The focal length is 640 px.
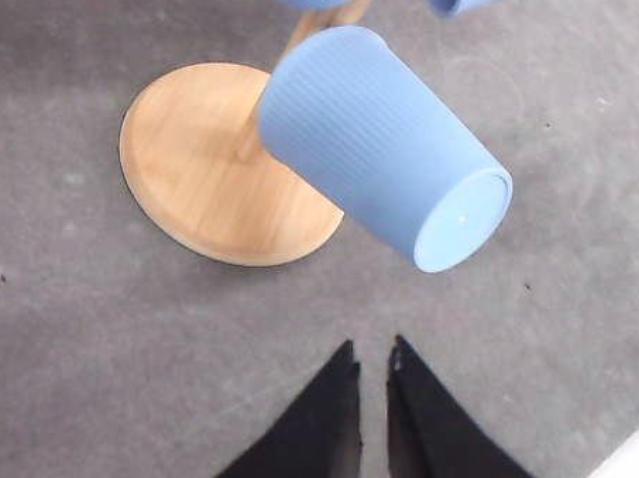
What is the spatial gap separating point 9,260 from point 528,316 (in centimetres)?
34.0

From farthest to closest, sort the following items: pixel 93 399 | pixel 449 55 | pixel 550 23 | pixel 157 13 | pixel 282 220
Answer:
pixel 550 23 → pixel 449 55 → pixel 157 13 → pixel 282 220 → pixel 93 399

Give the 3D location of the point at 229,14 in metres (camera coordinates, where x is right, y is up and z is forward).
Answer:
(-0.069, 0.171, 0.489)

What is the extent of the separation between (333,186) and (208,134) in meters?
0.17

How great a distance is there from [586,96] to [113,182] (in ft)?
1.57

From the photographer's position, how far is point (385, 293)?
16.87 inches

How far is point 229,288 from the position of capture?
38.6cm

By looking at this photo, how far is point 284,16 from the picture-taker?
0.51m

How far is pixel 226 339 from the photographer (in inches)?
14.64

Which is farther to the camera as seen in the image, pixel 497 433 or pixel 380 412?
pixel 497 433

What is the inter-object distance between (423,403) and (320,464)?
0.073 ft

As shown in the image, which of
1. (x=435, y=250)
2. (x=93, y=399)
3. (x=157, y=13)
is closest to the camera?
(x=435, y=250)

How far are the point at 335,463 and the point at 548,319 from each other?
0.43 meters

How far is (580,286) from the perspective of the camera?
19.91 inches

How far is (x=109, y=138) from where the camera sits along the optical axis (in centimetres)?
40.2

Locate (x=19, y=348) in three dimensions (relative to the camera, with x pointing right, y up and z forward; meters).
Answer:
(-0.145, -0.053, 0.331)

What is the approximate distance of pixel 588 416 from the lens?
0.45 metres

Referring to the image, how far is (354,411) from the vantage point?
0.348 feet

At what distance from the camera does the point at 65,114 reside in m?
0.40

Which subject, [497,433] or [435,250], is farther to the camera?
[497,433]

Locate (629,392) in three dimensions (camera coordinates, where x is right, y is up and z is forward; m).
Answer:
(0.234, -0.116, 0.474)

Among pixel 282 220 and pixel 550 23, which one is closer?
pixel 282 220

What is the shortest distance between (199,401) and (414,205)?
6.80 inches
